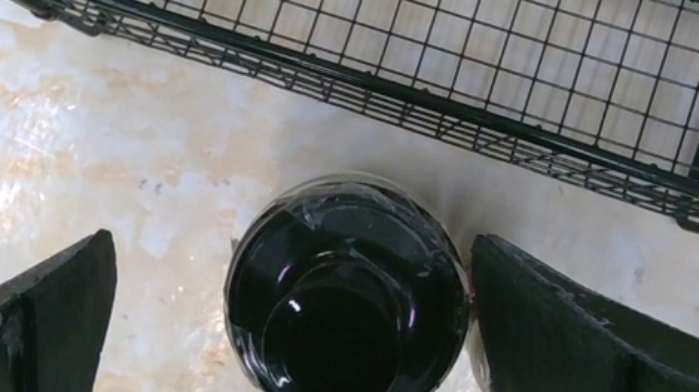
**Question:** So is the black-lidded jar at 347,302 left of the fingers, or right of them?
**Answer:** Compared with the jaws, the black-lidded jar at 347,302 is off to the right.

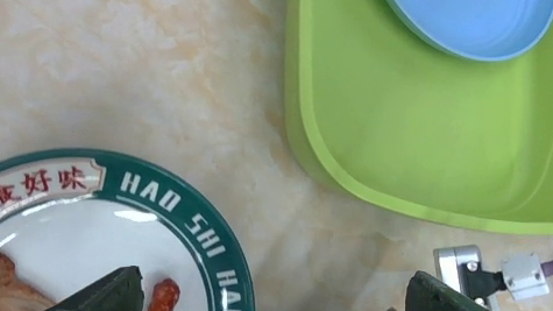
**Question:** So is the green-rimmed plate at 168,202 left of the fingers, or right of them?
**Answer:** Compared with the jaws, the green-rimmed plate at 168,202 is off to the left.

